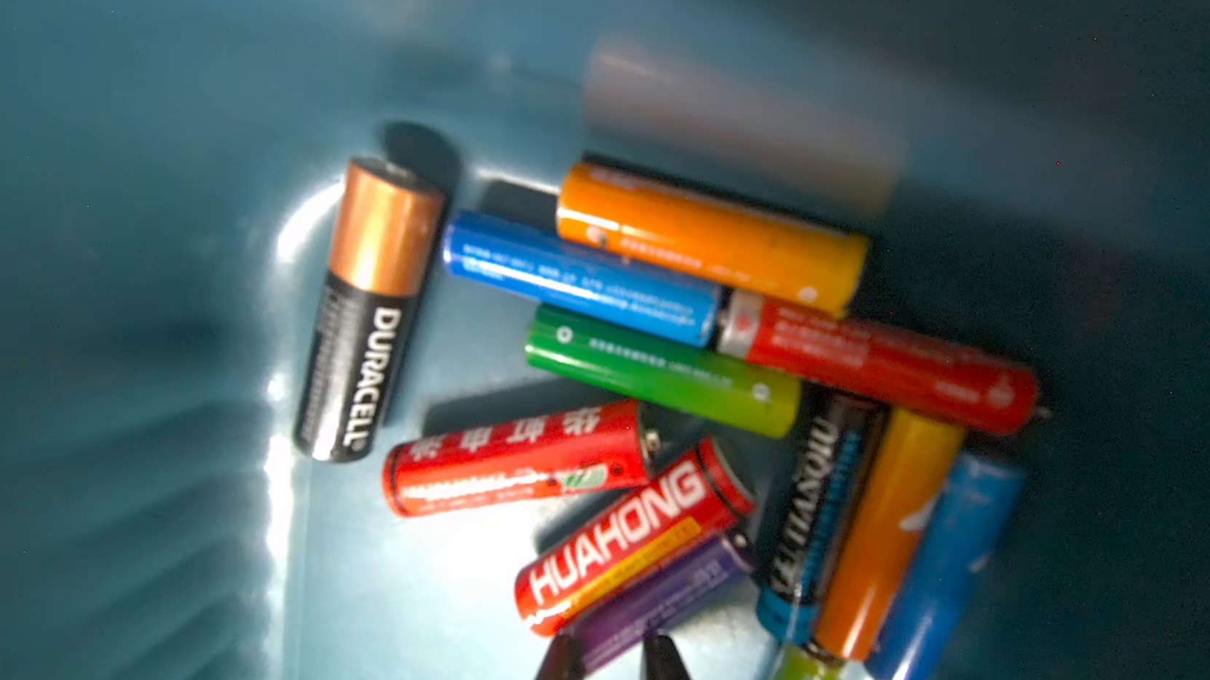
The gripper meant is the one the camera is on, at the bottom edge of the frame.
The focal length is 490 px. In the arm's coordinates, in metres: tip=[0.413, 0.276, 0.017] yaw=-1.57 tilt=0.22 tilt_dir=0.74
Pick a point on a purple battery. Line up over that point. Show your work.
Purple battery: pixel (665, 592)
Going straight down, the gripper lands at: (606, 639)
Offset right in the picture ≈ 0.011 m
Offset up in the picture ≈ 0.020 m
Picture right, in the arm's axes = (cos(yaw), sin(yaw)) = (cos(-1.57), sin(-1.57)) = (0.001, -1.000)
Picture up, in the arm's axes = (-sin(yaw), cos(yaw)) = (1.000, 0.001)
Move = offset right × picture right + offset up × picture up = 0.011 × (0.001, -1.000) + 0.020 × (1.000, 0.001) = (0.020, -0.011) m
Goal = tip + move = (0.413, 0.276) + (0.020, -0.011) = (0.433, 0.265) m
Length of the move = √(0.020² + (-0.011)²) = 0.023 m
Lined up to begin with (within 0.02 m)? 0.023 ≥ 0.02, so no
